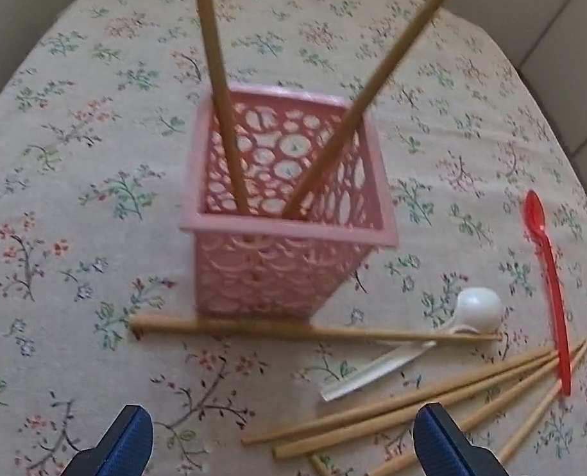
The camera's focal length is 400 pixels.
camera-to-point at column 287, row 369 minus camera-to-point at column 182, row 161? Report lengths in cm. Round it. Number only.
-6
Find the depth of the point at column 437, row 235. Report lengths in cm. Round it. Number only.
29
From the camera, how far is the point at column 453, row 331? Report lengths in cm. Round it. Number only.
24
